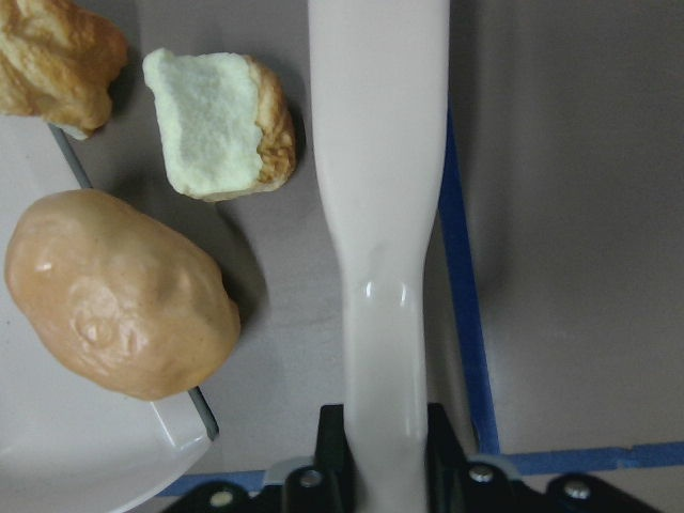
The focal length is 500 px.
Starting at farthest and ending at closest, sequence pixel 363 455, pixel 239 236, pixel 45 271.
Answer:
1. pixel 239 236
2. pixel 45 271
3. pixel 363 455

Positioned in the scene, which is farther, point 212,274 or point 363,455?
point 212,274

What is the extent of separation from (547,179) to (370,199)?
0.311 feet

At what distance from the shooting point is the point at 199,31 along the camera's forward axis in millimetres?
216

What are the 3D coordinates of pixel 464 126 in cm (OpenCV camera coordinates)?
(4.8, -5.2, 20.0)

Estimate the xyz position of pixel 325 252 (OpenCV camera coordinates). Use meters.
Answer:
(-0.008, -0.002, 0.215)

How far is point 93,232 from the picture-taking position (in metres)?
0.177

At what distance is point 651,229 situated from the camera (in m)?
0.192

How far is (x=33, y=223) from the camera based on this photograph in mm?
179

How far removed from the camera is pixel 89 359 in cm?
18.1

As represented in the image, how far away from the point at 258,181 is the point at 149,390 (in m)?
0.090

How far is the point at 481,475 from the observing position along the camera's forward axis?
112 millimetres

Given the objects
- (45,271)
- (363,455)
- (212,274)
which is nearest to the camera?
(363,455)

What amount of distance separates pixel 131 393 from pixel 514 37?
0.664 feet

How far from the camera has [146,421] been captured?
23.7 cm

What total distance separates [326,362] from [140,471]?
0.109m

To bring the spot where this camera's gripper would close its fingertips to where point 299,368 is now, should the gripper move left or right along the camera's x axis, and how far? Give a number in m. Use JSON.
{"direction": "left", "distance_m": 0.032}

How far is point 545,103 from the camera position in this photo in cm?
19.4

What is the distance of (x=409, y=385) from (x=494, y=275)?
8.6cm

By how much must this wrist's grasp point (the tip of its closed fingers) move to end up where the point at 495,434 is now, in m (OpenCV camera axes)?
(0.052, 0.018, 0.050)

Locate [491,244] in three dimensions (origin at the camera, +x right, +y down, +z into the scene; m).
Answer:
(0.060, -0.005, 0.203)

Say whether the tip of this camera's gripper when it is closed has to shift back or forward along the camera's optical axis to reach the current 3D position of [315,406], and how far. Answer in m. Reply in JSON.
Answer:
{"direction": "forward", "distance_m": 0.063}

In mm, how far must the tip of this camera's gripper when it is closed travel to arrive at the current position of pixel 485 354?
69

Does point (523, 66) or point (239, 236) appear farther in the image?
point (239, 236)

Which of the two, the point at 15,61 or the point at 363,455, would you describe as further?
the point at 15,61

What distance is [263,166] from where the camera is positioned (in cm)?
19.0

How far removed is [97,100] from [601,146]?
0.202 m
